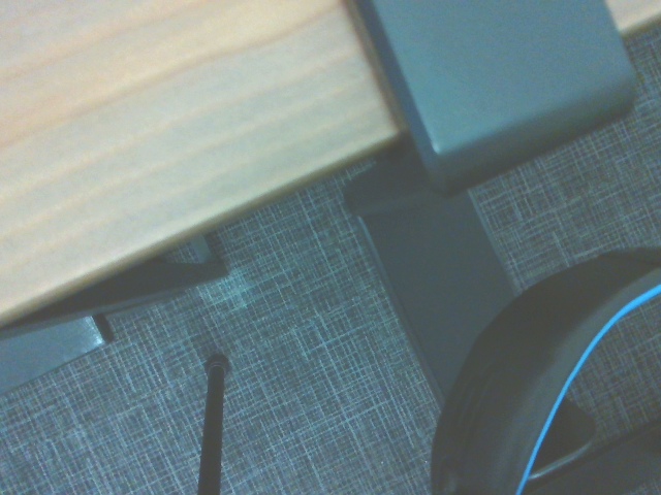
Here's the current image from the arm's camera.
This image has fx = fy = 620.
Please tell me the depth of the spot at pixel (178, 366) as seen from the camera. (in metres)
0.875 metres
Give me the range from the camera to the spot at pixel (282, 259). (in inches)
34.7 inches
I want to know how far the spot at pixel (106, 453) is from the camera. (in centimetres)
87.0 centimetres
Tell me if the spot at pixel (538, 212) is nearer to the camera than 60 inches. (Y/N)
Y
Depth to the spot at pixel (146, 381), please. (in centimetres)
87.3 centimetres
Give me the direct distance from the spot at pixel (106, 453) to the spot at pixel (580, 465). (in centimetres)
66.5 centimetres
